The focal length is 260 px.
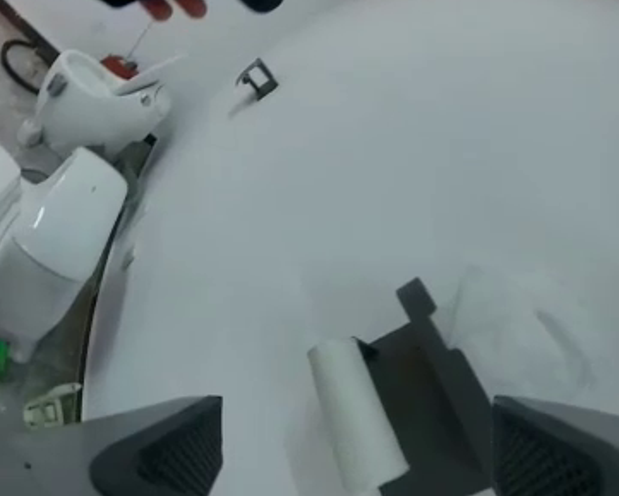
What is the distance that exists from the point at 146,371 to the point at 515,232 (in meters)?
0.66

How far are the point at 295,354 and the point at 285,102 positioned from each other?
0.71m

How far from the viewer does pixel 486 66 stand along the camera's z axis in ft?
1.16

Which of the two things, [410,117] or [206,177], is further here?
[206,177]

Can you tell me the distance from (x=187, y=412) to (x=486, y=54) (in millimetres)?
644

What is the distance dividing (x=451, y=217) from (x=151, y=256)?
776 millimetres

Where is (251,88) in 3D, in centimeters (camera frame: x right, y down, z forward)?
(-27.2, -70.2, 106.8)

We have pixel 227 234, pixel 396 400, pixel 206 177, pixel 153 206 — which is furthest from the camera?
pixel 153 206

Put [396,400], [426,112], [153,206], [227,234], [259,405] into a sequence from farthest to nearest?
[153,206] > [227,234] > [426,112] > [259,405] > [396,400]

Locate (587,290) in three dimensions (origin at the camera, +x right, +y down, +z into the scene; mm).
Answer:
(236, 33, 144)

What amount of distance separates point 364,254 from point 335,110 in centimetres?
38.1

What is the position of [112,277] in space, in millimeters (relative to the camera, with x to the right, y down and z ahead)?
(-780, 100, 919)

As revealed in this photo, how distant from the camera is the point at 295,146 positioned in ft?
1.76

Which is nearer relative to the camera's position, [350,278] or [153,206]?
[350,278]

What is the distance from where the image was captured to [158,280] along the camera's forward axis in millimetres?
617

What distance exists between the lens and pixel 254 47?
5.035 feet

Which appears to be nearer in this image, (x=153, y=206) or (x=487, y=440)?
(x=487, y=440)

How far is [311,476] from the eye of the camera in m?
0.21

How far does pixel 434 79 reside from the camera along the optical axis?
40.4cm

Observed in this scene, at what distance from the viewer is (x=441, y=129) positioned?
0.33 meters

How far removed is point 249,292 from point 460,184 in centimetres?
32.7

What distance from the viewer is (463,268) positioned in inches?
8.81

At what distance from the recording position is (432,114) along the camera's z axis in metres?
0.36
